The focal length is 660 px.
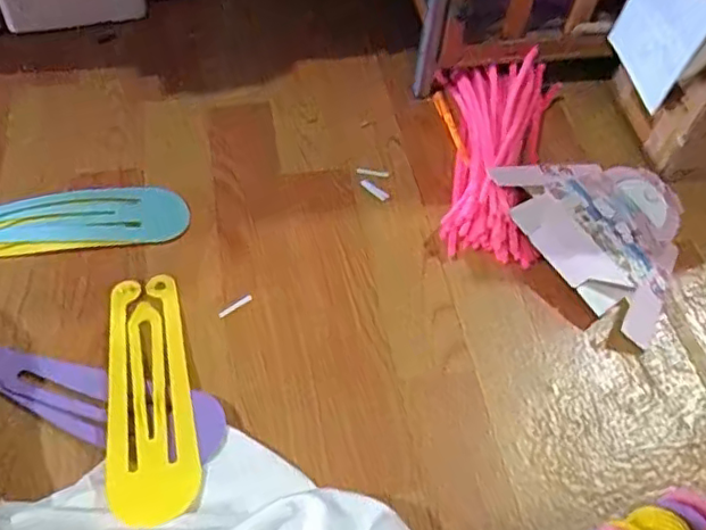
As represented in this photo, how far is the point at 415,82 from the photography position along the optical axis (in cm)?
89.1

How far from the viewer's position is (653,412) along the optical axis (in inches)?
25.92

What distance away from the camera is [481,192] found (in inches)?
29.58

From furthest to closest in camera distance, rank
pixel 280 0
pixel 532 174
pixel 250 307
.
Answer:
pixel 280 0, pixel 532 174, pixel 250 307

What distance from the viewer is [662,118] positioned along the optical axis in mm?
828

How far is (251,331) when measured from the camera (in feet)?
2.208

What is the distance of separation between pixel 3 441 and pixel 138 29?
2.101 feet

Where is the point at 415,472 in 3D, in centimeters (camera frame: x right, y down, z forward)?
(5.9, 19.7, 62.9)

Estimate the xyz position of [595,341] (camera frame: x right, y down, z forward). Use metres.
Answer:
(0.259, 0.082, 0.707)

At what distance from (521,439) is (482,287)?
17.4cm

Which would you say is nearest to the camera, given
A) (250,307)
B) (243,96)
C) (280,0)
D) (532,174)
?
(250,307)

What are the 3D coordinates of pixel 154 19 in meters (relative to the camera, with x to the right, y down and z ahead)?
(-0.295, -0.363, 0.981)

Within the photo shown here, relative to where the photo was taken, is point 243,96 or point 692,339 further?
point 243,96

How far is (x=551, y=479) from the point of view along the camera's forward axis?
24.21 inches

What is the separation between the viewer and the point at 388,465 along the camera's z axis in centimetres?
63.2

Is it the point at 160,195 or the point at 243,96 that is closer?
the point at 160,195

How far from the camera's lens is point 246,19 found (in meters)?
1.032

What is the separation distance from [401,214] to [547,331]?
212 mm

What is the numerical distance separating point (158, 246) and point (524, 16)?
528 millimetres

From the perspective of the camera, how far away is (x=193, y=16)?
1.000 meters

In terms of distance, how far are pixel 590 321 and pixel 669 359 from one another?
0.285 feet

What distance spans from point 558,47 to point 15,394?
2.466 ft

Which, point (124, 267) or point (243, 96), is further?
point (243, 96)
